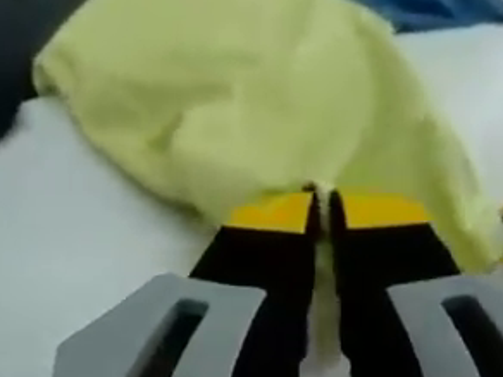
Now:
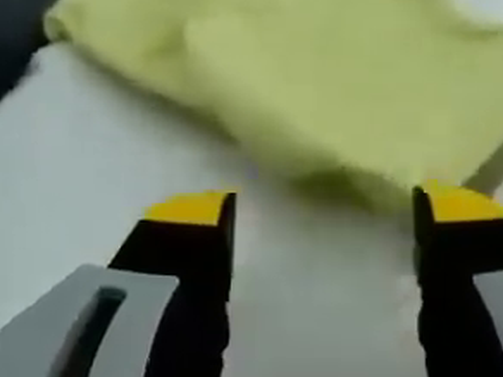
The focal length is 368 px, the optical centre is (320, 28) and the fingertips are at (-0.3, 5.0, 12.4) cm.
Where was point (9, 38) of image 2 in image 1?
out of view
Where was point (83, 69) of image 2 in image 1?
[71, 138]
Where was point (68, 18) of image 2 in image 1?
[58, 67]
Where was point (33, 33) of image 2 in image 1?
[23, 76]
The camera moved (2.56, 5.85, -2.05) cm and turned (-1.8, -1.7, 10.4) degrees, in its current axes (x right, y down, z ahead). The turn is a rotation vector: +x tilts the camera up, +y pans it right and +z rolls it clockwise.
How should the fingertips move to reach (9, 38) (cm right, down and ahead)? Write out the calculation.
Same point in image 1: out of view, so can't triangulate
Depth ≈ 20.0 cm
Right of the camera ≈ -23.2 cm
Down from the camera ≈ 0.8 cm
From the fingertips = (right, down, depth) − fingertips = (-23.2, 0.8, 20.0) − (-0.3, 5.0, 12.4) = (-22.9, -4.2, 7.6) cm
Would the fingertips close on that exact spot? no
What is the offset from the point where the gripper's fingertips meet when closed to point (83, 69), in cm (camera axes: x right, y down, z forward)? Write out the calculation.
Same point in image 1: (71, 138)
Lens distortion: too large to triangulate
Depth ≈ 20.2 cm
Right of the camera ≈ -15.5 cm
Down from the camera ≈ 2.7 cm
From the fingertips = (right, down, depth) − fingertips = (-15.5, 2.7, 20.2) − (-0.3, 5.0, 12.4) = (-15.2, -2.3, 7.8) cm
Would the fingertips close on that exact spot? no
